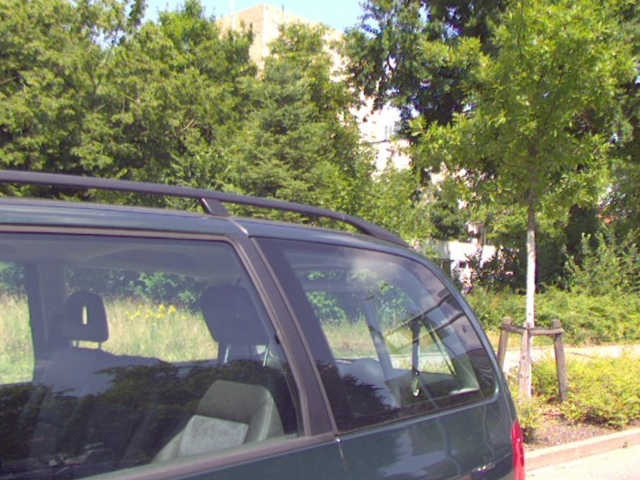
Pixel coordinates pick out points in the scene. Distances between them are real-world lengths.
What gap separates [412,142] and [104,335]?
6.78 metres

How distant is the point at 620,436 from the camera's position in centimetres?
828

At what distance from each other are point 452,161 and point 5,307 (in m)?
8.13

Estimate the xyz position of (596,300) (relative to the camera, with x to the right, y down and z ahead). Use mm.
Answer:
(7534, 1618, 22061)

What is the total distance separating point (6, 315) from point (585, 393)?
26.9 ft

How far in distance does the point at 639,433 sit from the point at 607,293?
1427 cm

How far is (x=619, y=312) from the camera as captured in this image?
2187cm

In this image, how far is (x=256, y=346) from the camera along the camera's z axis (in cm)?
373

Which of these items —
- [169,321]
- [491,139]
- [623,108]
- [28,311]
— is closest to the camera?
[28,311]

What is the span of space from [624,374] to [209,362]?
7.16 meters

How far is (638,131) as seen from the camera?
28143 millimetres

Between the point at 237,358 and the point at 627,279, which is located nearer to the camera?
the point at 237,358

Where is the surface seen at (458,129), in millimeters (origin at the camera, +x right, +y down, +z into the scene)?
(1476, -1143, 8765)

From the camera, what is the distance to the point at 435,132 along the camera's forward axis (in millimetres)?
8691

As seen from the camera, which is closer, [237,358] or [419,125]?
[237,358]

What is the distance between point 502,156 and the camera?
9.20m

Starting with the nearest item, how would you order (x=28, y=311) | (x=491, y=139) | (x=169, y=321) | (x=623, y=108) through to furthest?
(x=28, y=311) → (x=169, y=321) → (x=491, y=139) → (x=623, y=108)

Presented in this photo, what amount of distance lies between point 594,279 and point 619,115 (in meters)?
4.88

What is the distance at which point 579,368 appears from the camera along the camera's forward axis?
396 inches

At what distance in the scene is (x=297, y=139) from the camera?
20.7m

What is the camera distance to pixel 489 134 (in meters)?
8.99

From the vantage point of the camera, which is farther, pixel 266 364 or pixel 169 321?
pixel 266 364

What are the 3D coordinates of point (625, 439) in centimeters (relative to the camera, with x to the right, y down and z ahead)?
(318, 201, 834)
